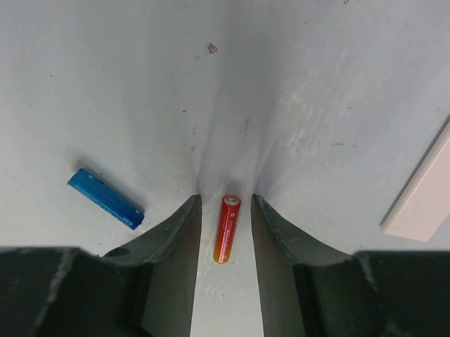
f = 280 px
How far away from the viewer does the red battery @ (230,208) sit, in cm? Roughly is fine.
14 centimetres

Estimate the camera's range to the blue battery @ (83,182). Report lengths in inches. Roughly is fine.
6 inches

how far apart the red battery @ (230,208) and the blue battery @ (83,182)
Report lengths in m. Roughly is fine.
0.08 metres

